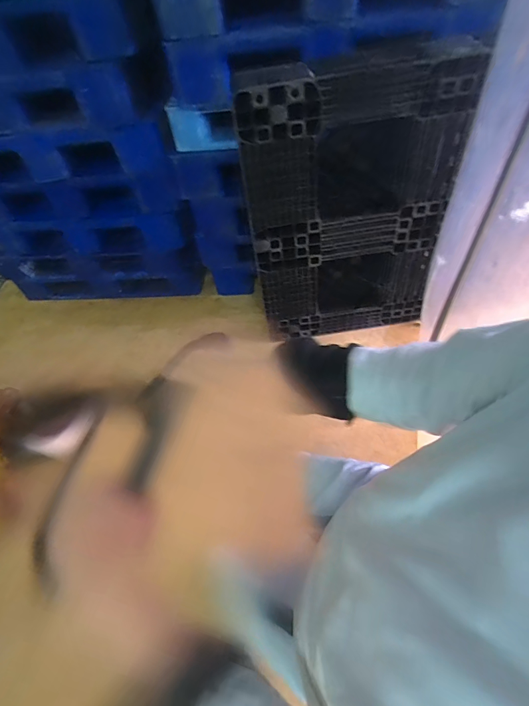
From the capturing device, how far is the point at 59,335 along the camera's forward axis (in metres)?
1.819

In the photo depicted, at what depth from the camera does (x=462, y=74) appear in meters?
1.001

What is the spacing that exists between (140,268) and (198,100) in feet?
2.911

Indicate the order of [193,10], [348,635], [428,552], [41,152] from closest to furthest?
1. [428,552]
2. [348,635]
3. [193,10]
4. [41,152]

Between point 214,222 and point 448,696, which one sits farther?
point 214,222

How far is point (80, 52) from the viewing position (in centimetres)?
127.6

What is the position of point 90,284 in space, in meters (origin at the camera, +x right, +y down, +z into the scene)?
(-0.948, -0.374, 2.077)

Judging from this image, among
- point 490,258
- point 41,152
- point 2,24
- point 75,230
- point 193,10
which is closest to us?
point 490,258

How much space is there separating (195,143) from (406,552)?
1.508 meters

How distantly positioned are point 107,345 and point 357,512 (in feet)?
5.491

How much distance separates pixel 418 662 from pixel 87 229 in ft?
6.651

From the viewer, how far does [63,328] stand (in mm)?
1864

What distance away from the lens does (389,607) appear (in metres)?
0.249

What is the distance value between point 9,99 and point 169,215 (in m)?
0.683

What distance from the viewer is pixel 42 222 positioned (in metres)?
1.828

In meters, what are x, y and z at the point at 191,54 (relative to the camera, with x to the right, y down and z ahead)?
(-0.223, -0.912, 1.169)

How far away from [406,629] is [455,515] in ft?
0.255

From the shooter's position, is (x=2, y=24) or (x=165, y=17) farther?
(x=2, y=24)

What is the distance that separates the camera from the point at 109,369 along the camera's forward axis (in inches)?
73.38

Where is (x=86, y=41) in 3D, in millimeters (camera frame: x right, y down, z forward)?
(-577, -1011, 1242)

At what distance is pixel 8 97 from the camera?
4.673ft

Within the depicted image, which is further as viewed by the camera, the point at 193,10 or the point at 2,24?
the point at 2,24

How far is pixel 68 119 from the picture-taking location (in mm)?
1451
